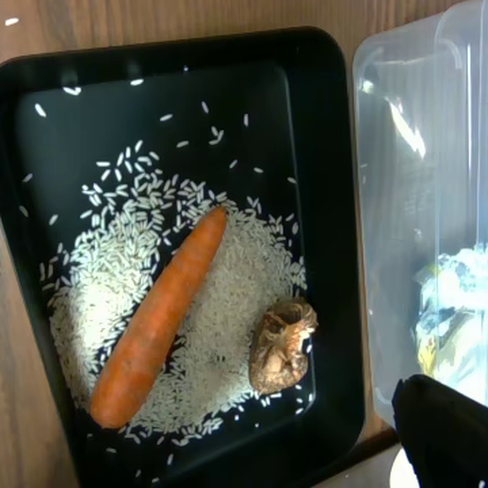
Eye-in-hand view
Q1. quick check: the black tray at column 269, row 75 left or right of the tool tip
Reply in plain English.
A1. To line up with the black tray at column 269, row 75, the gripper must shift right.

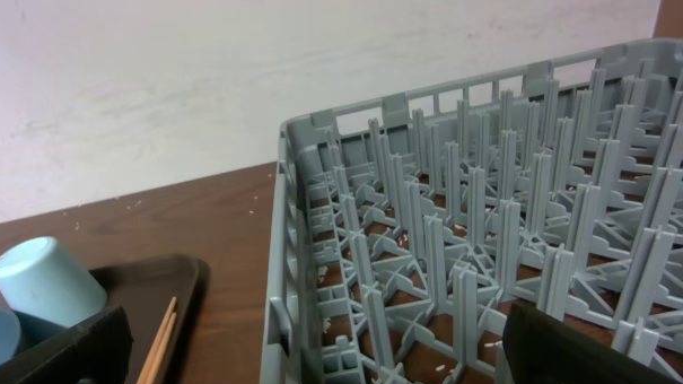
Q2. quick check: the light-blue cup at column 54, row 295 left or right of the tool tip
Reply in plain English.
A2. To line up with the light-blue cup at column 54, row 295, the gripper must shift left.

